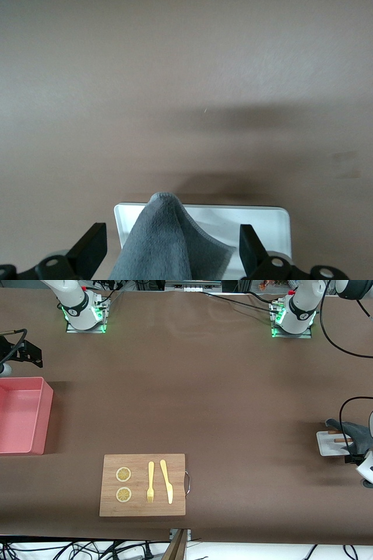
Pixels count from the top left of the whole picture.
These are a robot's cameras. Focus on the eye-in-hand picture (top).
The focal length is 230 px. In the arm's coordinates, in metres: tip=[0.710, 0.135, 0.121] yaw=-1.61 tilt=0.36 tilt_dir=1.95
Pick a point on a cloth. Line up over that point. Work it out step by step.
Cloth: pixel (163, 245)
Where the gripper would land: (214, 168)
Gap right in the image ≈ -0.020 m
Gap up in the image ≈ -0.035 m
Image right, in the arm's axes = (cos(yaw), sin(yaw)) = (cos(-1.61), sin(-1.61)) = (-0.039, -0.999)
Image up, in the arm's axes = (-sin(yaw), cos(yaw)) = (0.999, -0.039)
Move = gap right · image right + gap up · image up = -0.020 · (-0.039, -0.999) + (-0.035) · (0.999, -0.039) = (-0.034, 0.021) m
Goal = tip + move = (0.710, 0.135) + (-0.034, 0.021) = (0.676, 0.156) m
Length of the move = √((-0.034)² + 0.021²) = 0.040 m
Lined up to begin with (within 0.02 m)? 0.040 ≥ 0.02, so no
